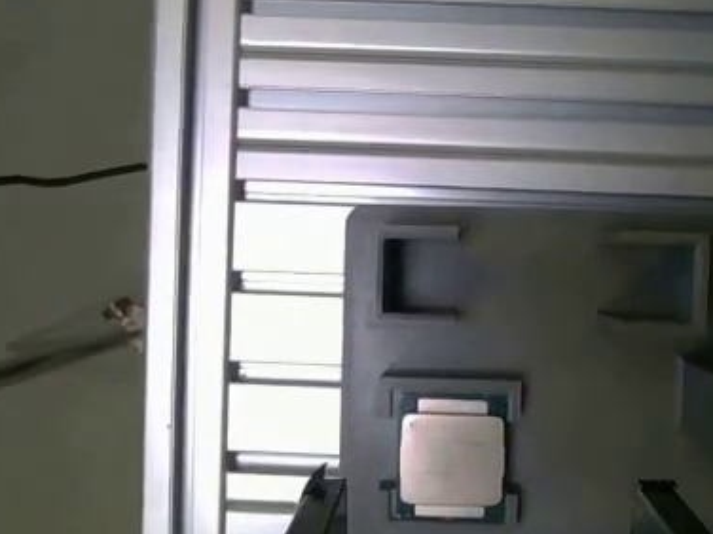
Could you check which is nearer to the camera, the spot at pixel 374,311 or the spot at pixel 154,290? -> The spot at pixel 374,311.
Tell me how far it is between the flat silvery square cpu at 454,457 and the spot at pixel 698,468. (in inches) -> 4.2 inches.
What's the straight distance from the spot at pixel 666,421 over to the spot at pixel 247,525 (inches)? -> 7.4 inches.
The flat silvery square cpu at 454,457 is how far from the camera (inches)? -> 11.9 inches.
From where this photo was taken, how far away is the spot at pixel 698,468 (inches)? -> 12.0 inches.
